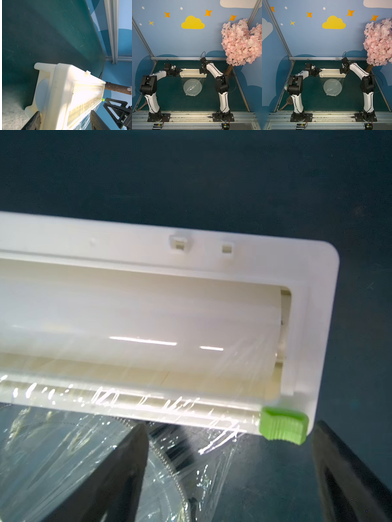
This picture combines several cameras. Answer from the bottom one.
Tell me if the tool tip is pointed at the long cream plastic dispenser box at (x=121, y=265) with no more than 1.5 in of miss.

nope

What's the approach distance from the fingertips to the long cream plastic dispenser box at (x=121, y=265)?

4.5 cm

